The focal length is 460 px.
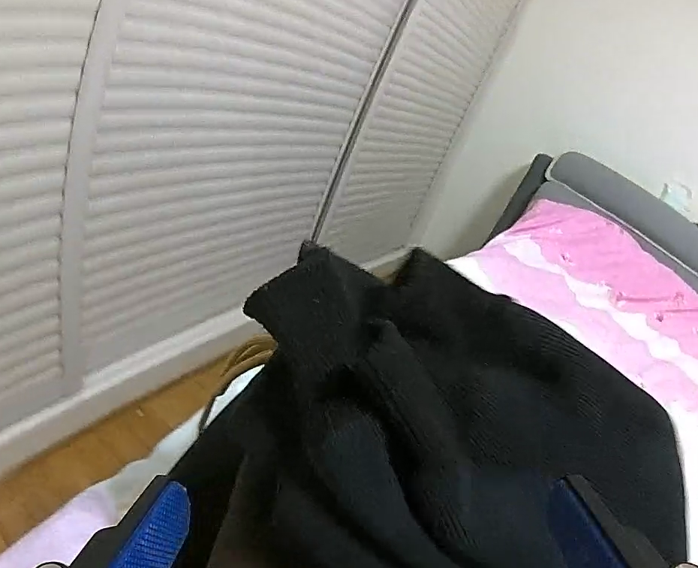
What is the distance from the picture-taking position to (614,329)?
3.046ft

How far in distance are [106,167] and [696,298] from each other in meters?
1.743

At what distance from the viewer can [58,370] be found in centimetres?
84.9

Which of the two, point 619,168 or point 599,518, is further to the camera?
point 619,168

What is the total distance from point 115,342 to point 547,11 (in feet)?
6.915

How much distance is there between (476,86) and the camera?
1.824m

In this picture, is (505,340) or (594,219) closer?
(505,340)

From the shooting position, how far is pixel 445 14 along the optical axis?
1.293 metres

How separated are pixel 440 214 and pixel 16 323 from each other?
1.847m

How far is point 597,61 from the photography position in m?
1.643

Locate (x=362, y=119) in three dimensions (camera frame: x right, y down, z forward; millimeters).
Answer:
(38, -494, 1315)

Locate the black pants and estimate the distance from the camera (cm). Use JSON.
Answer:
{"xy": [448, 442], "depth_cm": 16.1}

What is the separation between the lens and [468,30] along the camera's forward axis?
147.4 centimetres

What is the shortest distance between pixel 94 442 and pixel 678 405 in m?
1.353

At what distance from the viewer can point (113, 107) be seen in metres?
0.661

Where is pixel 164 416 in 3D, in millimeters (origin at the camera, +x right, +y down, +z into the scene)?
(-510, 349, 1155)

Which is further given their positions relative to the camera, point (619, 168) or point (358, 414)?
point (619, 168)

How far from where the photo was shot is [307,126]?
115.3cm
